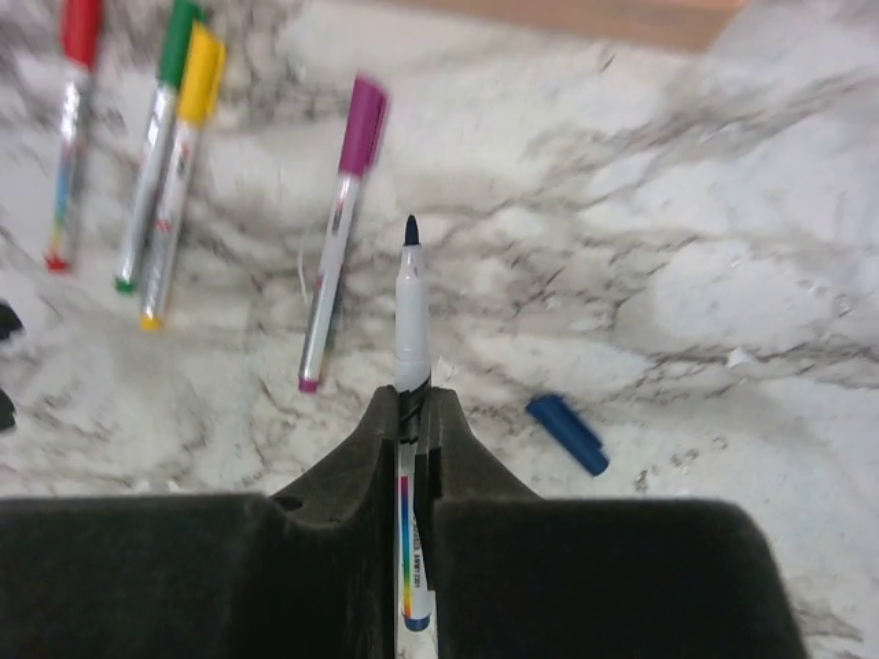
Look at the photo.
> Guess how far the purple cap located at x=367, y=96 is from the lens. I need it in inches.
That's 8.9 inches.
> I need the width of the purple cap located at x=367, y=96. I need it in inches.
Maybe 0.6 inches.
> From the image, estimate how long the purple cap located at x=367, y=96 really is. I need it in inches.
Somewhere around 1.5 inches.
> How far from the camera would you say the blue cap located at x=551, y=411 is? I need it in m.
The depth is 0.228 meters.
